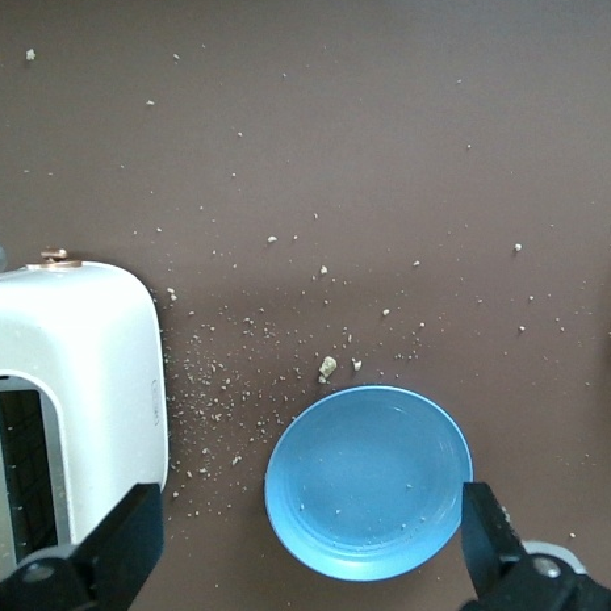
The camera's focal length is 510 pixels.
Pushing it away from the image centre, which direction does the white toaster go: right or left?
left
If the hand sits mid-frame, which side of it, left or right, has less room to spare because of the white toaster?
left
